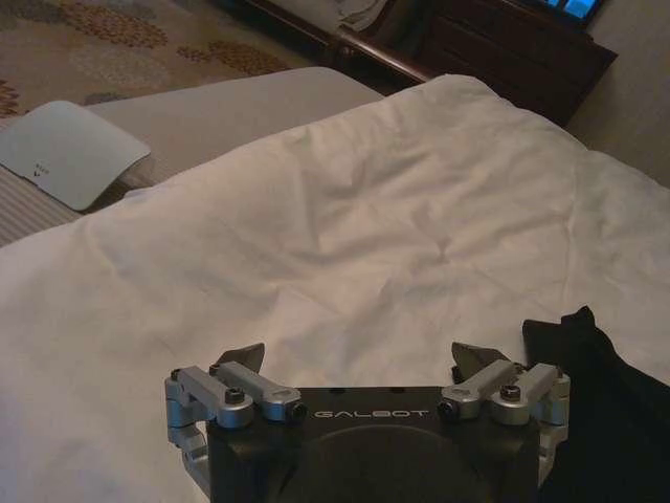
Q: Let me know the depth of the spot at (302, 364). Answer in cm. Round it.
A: Approximately 34 centimetres.
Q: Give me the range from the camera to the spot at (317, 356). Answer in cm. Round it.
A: Approximately 35 centimetres.
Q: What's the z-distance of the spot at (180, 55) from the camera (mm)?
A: Approximately 2279 millimetres.
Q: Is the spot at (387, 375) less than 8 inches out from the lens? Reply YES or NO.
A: NO.
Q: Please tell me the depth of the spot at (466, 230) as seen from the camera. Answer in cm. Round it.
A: Approximately 62 centimetres.
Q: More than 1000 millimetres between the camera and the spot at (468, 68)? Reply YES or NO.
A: YES.
